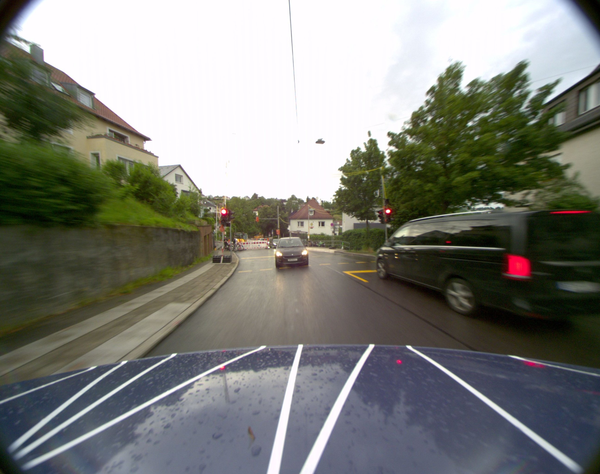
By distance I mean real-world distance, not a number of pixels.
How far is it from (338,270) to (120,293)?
7.51m

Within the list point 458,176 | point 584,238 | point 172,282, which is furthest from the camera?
point 458,176

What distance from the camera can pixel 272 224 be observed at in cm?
5175

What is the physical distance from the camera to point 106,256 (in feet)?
17.5

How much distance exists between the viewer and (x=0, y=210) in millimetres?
3176

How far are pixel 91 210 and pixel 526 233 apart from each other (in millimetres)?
7652

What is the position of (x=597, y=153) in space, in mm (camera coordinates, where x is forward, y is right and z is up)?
(9736, 13691, 3963)

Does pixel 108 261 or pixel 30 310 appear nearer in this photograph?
pixel 30 310

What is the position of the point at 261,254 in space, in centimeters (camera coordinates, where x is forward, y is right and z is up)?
(1988, -376, -143)

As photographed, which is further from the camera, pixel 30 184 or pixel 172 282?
pixel 172 282

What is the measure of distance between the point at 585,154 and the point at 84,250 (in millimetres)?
19977

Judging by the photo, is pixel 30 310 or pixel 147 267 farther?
pixel 147 267

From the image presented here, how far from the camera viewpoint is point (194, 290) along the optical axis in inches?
256

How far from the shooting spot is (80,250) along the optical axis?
4651 mm

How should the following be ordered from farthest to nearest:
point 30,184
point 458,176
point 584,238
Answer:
point 458,176, point 30,184, point 584,238

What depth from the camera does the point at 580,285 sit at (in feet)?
9.27

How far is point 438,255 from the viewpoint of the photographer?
433 cm

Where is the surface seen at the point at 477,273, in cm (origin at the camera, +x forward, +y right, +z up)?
(349, 293, -57)

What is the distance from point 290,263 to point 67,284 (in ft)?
23.2

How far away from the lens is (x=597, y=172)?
9.69 meters

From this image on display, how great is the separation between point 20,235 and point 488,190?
14678mm

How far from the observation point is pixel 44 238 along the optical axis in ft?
13.0

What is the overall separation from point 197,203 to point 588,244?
24714 millimetres
